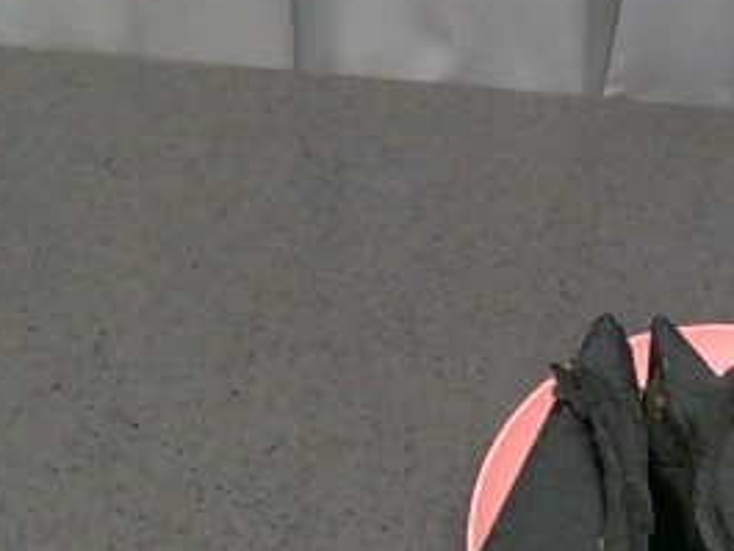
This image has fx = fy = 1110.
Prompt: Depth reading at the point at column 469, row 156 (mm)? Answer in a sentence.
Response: Seen from the camera, the point at column 469, row 156 lies at a depth of 642 mm.

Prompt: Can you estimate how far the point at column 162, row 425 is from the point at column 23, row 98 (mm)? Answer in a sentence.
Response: The point at column 23, row 98 and the point at column 162, row 425 are 300 mm apart.

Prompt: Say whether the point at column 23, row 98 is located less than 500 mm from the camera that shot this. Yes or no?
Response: No.

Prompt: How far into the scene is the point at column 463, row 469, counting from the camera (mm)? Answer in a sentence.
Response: From the look of it, the point at column 463, row 469 is 459 mm from the camera.

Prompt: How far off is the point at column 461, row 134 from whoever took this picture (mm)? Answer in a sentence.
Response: The picture puts the point at column 461, row 134 at a depth of 661 mm.

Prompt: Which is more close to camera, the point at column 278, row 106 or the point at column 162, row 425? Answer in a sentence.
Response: When the point at column 278, row 106 and the point at column 162, row 425 are compared by distance to the camera, the closer is the point at column 162, row 425.

